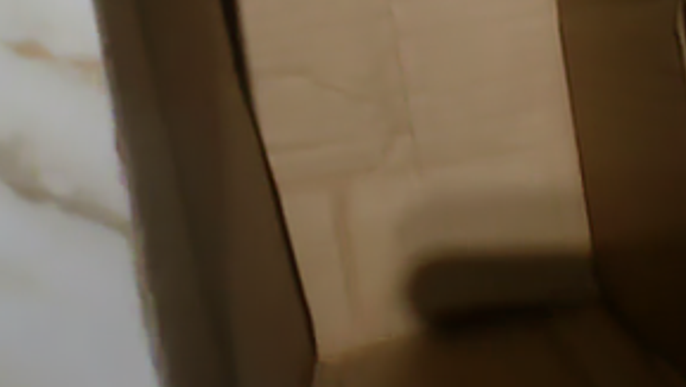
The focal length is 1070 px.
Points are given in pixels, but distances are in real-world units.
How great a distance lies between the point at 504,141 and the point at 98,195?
0.149 m

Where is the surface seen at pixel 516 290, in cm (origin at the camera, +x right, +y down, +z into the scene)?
(6.4, 3.6, 39.2)

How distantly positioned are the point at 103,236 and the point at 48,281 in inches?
1.07

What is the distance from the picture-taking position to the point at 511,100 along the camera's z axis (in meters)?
0.384

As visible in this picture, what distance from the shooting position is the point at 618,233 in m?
0.354

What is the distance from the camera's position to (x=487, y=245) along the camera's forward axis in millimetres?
391

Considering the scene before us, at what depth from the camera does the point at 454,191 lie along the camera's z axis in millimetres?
389

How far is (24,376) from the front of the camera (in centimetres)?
40.7

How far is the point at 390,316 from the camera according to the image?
395mm

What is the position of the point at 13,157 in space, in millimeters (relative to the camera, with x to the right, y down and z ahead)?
(-120, -13, 395)

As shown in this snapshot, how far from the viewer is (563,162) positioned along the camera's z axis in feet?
1.269

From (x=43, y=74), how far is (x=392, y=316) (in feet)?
0.501

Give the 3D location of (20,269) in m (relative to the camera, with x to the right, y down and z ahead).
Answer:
(-0.120, 0.028, 0.401)

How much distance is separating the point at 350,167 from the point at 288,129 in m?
0.026

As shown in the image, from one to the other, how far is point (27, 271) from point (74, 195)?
3.4 cm

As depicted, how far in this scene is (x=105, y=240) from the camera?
39.9 cm

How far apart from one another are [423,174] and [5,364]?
0.173 metres

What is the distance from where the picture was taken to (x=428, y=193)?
1.277 feet
